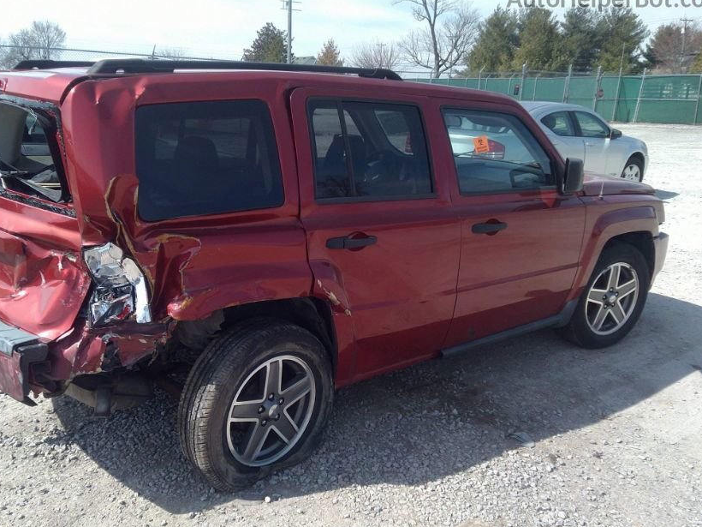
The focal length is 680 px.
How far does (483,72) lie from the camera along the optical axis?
4414 centimetres

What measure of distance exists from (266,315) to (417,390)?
1.44 meters

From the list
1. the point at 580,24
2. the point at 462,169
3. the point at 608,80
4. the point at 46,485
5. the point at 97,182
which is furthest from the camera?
the point at 580,24

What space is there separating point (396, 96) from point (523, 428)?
199cm

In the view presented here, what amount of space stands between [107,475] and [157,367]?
1.92ft

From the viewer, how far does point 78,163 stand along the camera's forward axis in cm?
261

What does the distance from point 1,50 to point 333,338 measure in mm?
16221

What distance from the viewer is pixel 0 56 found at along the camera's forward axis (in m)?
16.7

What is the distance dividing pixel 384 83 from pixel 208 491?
2.23 m

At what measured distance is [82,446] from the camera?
11.3 feet

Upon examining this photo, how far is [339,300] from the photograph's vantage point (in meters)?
3.24

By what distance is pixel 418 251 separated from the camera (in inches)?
141

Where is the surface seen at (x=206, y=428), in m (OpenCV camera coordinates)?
(-0.63, 0.73, 2.94)

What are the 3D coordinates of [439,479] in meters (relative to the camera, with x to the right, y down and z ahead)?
(0.44, 1.07, 3.36)

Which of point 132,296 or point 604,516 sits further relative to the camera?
point 604,516

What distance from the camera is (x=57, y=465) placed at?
10.7ft

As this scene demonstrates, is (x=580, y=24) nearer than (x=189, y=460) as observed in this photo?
No

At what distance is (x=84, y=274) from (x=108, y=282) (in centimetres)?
11

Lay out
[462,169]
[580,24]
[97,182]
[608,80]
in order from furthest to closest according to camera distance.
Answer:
[580,24], [608,80], [462,169], [97,182]

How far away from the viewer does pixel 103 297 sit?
2.66m

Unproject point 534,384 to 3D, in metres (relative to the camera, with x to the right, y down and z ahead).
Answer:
(1.20, 0.79, 4.49)

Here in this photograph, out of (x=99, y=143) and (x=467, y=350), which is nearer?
(x=99, y=143)

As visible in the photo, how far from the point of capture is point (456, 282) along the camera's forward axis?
12.7 feet
